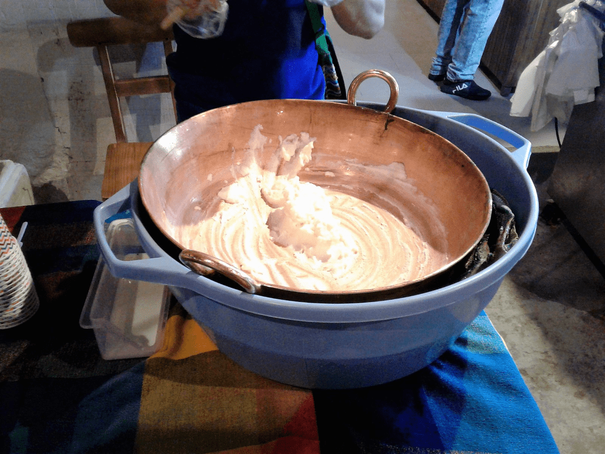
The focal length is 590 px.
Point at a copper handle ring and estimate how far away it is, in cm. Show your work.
Position in the image: (375, 74)
Endpoints: (350, 84), (399, 90)
Size in the image = √((399 - 350)² + (90 - 84)²) = 49 px
True size ≈ 7.8 cm
Depth = focal length × true size / size in the image = 590 × 7.8 / 49 = 93.9 cm
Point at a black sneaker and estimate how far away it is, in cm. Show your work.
Position in the image: (465, 90)
Endpoints: (441, 85), (490, 95)
Size in the image = √((490 - 441)² + (95 - 85)²) = 50 px
True size ≈ 21.6 cm
Depth = focal length × true size / size in the image = 590 × 21.6 / 50 = 254.9 cm
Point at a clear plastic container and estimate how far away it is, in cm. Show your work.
Position in the image: (124, 303)
Endpoints: (119, 220), (129, 356)
Size in the image = √((129 - 119)² + (356 - 220)²) = 136 px
True size ≈ 21.0 cm
Depth = focal length × true size / size in the image = 590 × 21.0 / 136 = 91.1 cm
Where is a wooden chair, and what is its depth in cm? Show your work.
Position in the image: (122, 87)
Endpoints: (118, 17), (125, 184)
Size in the image = √((125 - 118)² + (184 - 17)²) = 167 px
True size ≈ 39.5 cm
Depth = focal length × true size / size in the image = 590 × 39.5 / 167 = 139.6 cm
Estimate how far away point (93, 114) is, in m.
1.59
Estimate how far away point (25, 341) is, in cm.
86.9
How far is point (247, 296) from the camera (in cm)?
65.8
